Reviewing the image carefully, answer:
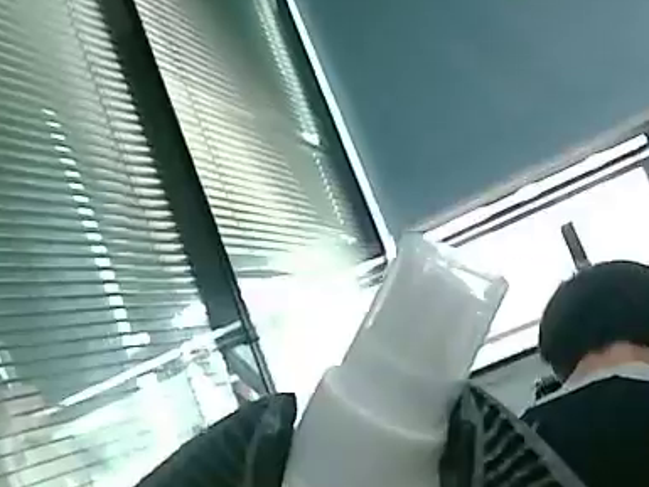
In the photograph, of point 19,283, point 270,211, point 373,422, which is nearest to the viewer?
point 373,422

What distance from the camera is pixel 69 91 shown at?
131.7 cm

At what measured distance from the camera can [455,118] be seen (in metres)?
2.08

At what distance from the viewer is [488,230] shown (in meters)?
2.28

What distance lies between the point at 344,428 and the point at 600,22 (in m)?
1.98

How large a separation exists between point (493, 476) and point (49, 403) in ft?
3.29

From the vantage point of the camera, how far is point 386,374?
0.12m

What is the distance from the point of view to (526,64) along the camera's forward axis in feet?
6.48

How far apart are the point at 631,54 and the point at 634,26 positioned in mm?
68

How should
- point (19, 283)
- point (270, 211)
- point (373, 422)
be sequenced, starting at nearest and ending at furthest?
point (373, 422), point (19, 283), point (270, 211)

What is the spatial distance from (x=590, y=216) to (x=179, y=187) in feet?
4.08

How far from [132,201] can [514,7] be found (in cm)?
117.9

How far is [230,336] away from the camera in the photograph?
136.9 centimetres

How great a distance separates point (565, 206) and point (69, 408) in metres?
1.57

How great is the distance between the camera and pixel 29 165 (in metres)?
1.17

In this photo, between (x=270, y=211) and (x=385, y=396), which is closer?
(x=385, y=396)

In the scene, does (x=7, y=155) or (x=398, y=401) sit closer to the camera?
(x=398, y=401)

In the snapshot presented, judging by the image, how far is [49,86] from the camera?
4.214 ft

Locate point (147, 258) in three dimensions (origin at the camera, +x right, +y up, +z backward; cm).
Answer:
(-29.2, -2.6, -128.7)

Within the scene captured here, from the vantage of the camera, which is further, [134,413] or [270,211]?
[270,211]

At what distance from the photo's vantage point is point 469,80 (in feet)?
6.72

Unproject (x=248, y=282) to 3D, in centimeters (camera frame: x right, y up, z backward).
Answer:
(-14.8, -7.7, -150.4)

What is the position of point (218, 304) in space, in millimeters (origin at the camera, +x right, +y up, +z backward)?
(-190, -110, -1382)
